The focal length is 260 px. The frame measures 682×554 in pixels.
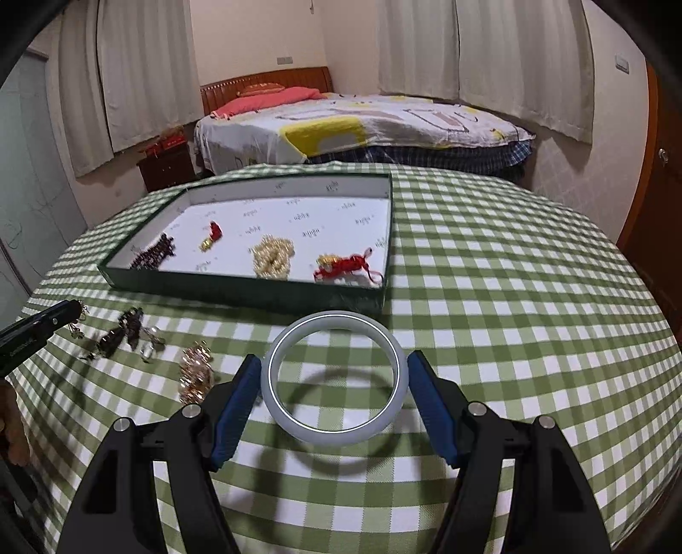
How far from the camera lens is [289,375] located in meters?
0.155

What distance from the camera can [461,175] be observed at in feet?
1.429

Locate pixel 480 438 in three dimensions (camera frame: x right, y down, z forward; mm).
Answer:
(43, 42, 58)

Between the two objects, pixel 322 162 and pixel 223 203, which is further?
pixel 322 162

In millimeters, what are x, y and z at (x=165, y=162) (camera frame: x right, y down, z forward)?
(-1335, -1046, 1587)

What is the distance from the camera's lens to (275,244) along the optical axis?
0.759 ft

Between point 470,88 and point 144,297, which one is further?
point 470,88

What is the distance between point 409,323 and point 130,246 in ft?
1.132

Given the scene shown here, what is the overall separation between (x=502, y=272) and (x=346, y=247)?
0.150 metres

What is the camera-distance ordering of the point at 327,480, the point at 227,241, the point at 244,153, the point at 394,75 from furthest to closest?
the point at 394,75, the point at 244,153, the point at 227,241, the point at 327,480

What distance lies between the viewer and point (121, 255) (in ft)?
0.830

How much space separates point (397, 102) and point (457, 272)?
1.398 meters

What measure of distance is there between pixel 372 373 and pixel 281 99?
2228mm

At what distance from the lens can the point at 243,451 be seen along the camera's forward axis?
0.120 metres

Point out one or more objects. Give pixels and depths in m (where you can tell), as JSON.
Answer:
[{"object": "bed", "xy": [362, 127], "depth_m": 0.551}, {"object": "wooden door", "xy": [665, 191]}, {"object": "pale jade bangle", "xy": [336, 437]}]

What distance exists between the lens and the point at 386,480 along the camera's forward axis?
104mm

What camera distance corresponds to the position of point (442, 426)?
0.236 ft

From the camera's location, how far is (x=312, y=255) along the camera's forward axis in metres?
0.238
